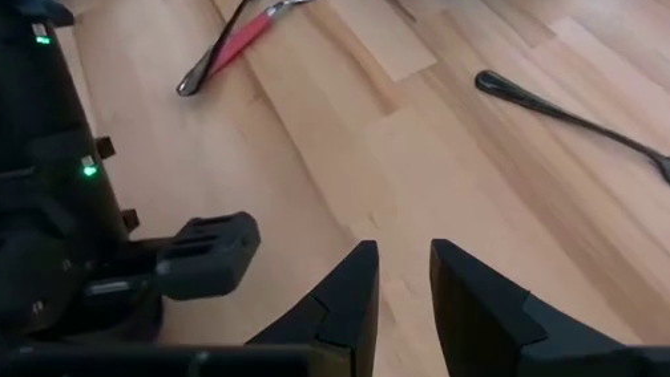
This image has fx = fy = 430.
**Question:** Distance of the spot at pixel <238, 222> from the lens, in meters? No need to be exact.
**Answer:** 0.22

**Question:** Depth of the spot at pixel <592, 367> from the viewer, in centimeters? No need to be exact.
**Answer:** 4

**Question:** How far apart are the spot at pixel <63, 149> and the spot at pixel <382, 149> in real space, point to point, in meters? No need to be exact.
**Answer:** 0.19

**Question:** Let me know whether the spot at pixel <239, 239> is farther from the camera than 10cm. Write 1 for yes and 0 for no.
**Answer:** 1

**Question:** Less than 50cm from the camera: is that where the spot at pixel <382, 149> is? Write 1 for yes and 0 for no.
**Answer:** 1

